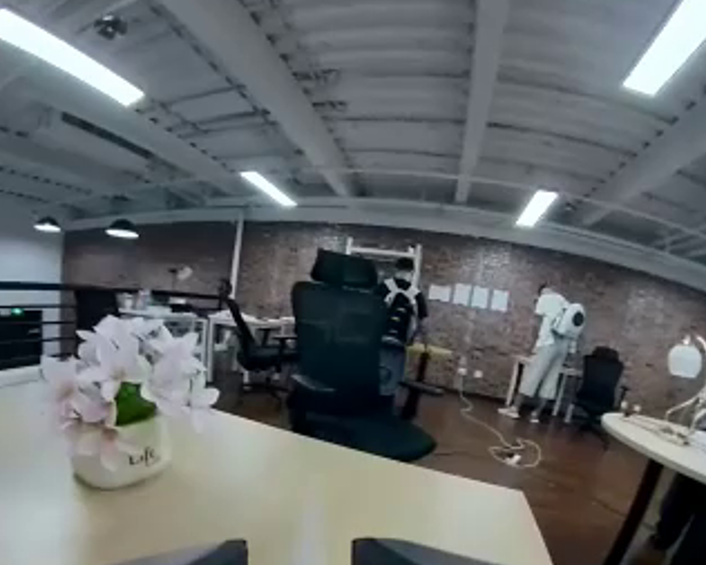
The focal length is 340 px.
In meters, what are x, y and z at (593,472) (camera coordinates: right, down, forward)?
(1.975, 1.350, 2.185)

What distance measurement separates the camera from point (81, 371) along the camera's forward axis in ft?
0.806

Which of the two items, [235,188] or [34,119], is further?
[235,188]

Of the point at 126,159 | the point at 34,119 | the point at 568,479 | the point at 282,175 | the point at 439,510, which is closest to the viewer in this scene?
the point at 439,510

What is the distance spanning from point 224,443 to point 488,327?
414.2 centimetres

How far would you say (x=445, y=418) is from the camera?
10.106 ft

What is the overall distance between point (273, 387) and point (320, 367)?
1857mm

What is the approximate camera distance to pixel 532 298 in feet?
13.460

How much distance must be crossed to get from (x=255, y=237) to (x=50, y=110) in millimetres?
2867

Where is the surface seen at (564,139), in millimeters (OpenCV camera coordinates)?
(1828, -1287, 2807)

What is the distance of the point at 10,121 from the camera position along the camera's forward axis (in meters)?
2.412

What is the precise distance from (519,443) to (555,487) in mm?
782

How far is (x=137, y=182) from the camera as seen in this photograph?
13.343ft

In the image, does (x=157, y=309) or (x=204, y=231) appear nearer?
(x=157, y=309)

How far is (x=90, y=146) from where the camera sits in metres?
3.020

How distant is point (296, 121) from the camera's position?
2.885 metres

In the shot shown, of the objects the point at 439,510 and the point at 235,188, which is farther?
the point at 235,188

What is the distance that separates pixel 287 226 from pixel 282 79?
2.244 meters

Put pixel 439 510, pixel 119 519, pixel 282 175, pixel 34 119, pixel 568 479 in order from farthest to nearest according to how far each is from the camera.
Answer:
pixel 282 175 > pixel 34 119 > pixel 568 479 > pixel 439 510 > pixel 119 519

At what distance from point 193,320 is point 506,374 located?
12.022ft

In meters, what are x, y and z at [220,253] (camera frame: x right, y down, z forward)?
(-1.778, -0.447, 4.415)

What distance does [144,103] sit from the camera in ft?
9.208

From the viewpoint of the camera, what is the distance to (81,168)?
3.511 meters
